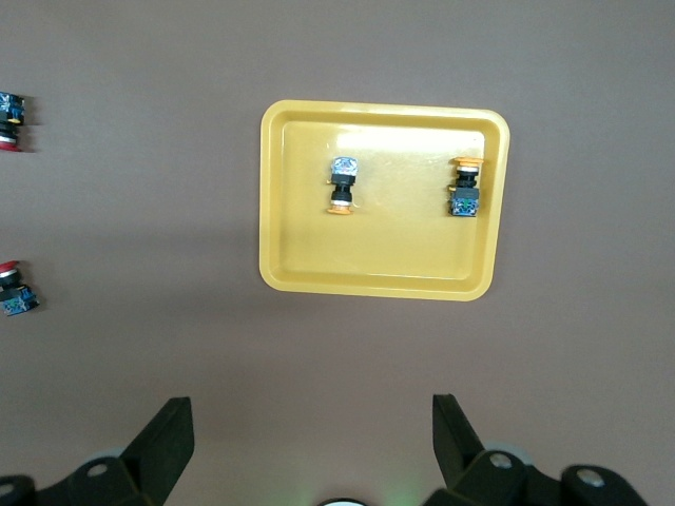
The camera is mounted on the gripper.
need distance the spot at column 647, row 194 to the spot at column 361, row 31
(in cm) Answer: ~46.1 centimeters
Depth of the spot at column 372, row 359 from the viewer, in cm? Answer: ~63.3 centimeters
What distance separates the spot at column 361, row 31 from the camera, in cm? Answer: ~54.6 centimeters
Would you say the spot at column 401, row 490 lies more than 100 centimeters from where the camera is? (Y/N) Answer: N
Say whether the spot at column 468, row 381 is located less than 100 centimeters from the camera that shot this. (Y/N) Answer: Y
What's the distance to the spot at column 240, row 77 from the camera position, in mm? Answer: ~563 millimeters
